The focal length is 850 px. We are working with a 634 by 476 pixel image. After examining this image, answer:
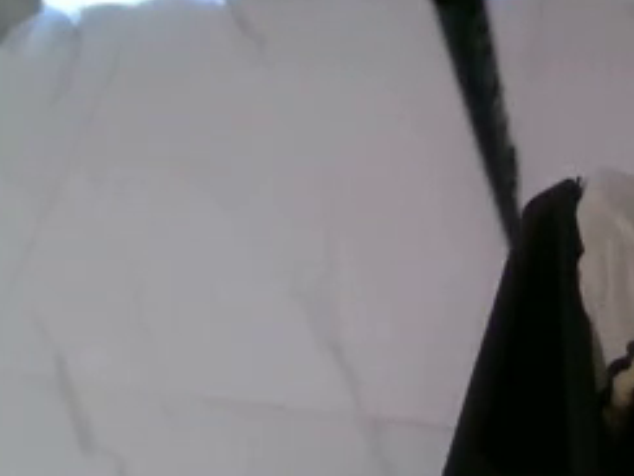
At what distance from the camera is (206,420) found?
131.8cm

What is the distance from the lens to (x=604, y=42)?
1407mm

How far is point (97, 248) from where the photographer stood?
1.531m

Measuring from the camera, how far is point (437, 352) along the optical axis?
1248 mm

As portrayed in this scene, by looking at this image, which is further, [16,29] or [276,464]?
[16,29]

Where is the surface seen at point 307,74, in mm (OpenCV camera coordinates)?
(-8, -298, 1571)

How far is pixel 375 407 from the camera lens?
4.075ft

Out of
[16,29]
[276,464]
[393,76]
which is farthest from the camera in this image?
[16,29]

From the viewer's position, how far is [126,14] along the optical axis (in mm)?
1777

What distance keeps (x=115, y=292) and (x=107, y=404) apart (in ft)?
0.622

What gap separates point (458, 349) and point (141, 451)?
489 mm

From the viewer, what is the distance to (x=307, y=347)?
132.1 centimetres

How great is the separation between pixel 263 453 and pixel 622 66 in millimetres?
858

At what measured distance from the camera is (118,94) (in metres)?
1.681

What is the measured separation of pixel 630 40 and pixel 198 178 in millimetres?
789

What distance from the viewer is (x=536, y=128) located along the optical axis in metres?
1.374

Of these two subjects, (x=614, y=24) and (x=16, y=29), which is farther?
(x=16, y=29)

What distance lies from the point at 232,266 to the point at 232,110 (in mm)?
315

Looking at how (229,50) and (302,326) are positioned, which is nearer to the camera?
(302,326)

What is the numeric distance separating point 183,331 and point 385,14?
0.679 m

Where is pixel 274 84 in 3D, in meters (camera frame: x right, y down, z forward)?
(-0.068, -0.279, 1.585)

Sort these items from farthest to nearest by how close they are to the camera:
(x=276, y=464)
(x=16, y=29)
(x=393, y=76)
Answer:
(x=16, y=29)
(x=393, y=76)
(x=276, y=464)

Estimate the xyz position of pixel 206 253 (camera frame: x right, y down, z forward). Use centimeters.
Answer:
(-16.9, 2.5, 145.8)
